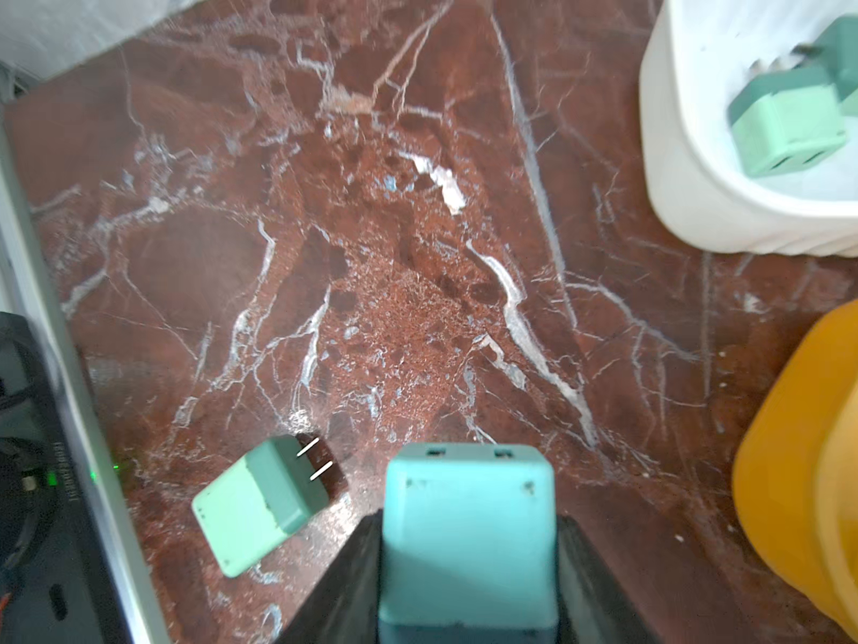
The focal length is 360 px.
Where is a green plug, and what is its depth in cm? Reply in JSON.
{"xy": [263, 497], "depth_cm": 16.4}
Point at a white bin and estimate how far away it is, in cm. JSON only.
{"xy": [739, 213], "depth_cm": 15.9}
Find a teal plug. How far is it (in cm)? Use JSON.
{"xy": [785, 117], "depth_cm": 19.2}
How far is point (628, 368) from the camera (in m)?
0.20
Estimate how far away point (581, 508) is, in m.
0.18
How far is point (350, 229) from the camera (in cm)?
22.0
